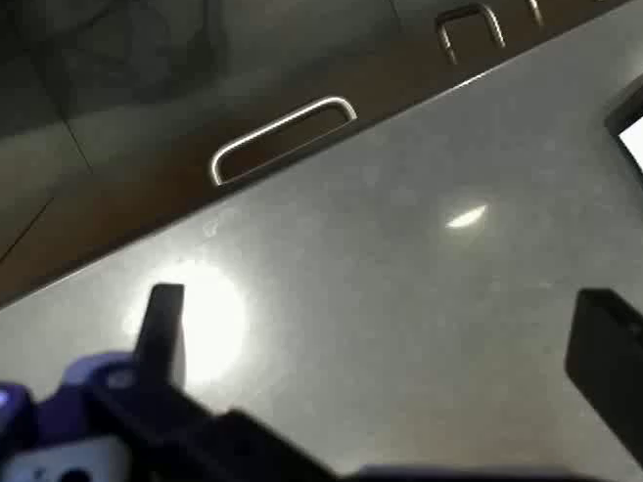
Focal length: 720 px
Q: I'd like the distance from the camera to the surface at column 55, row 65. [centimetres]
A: 117.2 cm
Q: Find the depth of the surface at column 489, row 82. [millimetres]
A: 378 mm
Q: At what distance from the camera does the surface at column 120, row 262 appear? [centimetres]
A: 34.9 cm
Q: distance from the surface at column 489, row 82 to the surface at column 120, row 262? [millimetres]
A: 209 mm
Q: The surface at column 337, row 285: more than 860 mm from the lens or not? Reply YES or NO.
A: NO
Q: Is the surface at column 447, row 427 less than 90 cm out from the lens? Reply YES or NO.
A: YES
